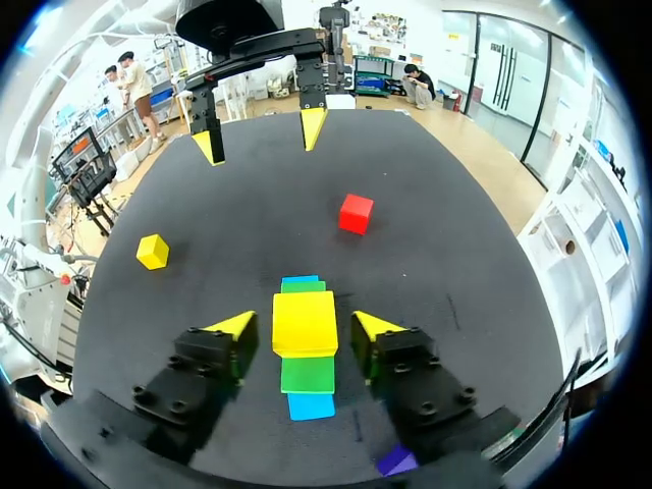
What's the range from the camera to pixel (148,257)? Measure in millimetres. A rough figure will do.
roughly 200mm

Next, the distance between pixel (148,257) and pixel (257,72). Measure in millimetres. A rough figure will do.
roughly 3967mm

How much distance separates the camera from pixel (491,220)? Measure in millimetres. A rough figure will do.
roughly 243mm

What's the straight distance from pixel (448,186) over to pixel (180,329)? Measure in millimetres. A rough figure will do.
roughly 410mm

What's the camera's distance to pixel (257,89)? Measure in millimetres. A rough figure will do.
roughly 3052mm

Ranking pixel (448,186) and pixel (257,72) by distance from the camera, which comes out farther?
pixel (257,72)

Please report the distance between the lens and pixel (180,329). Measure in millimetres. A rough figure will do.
roughly 173mm

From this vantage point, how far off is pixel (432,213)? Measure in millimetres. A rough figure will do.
roughly 255mm

